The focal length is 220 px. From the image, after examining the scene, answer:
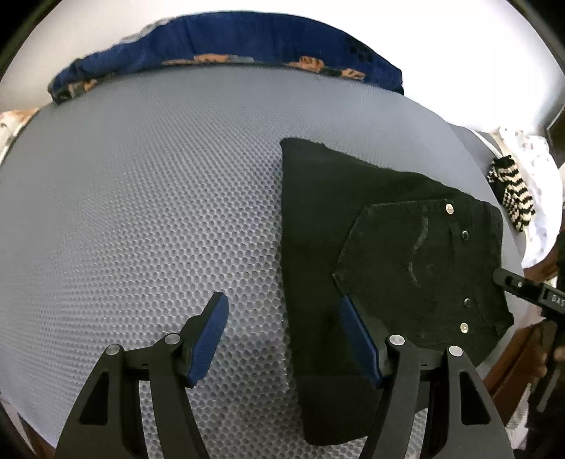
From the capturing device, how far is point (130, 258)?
136mm

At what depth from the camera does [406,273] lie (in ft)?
0.420

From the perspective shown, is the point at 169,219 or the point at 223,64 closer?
the point at 169,219

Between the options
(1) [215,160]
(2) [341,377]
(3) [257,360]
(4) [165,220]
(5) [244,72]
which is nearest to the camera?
(2) [341,377]

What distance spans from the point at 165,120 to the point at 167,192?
0.118 meters

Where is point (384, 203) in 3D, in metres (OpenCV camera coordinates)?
(0.073, -0.024, 0.143)

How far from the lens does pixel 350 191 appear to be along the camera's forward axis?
14.5 centimetres

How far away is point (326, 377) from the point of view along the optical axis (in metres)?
0.105

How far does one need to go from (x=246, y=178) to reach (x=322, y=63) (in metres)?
0.329

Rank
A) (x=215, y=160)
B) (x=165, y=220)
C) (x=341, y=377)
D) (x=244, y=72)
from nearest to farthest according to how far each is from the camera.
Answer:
(x=341, y=377), (x=165, y=220), (x=215, y=160), (x=244, y=72)

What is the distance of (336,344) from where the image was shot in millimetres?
114

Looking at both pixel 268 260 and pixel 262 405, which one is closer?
pixel 262 405

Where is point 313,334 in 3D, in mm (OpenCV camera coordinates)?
(18, 57, 119)

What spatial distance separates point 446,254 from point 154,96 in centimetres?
39.1

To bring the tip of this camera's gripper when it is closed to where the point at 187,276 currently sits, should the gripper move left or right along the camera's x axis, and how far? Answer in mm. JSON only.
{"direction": "left", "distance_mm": 66}

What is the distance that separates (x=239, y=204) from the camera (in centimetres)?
17.4

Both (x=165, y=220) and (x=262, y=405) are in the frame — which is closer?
(x=262, y=405)

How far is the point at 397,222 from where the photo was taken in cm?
14.0

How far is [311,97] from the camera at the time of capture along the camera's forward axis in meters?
0.283

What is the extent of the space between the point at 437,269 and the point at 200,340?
0.506 ft

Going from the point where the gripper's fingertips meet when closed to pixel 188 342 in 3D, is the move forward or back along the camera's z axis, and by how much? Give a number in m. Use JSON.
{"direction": "back", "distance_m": 0.059}

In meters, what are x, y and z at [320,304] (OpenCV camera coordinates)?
(0.023, 0.040, 0.125)

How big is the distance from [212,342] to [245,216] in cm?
10.5

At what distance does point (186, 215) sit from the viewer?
16.0 centimetres

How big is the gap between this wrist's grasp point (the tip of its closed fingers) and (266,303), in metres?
0.020

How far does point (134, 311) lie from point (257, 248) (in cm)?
10.3

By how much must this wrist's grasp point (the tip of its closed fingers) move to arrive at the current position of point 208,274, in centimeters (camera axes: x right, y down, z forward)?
(-5.1, -0.9, 1.3)
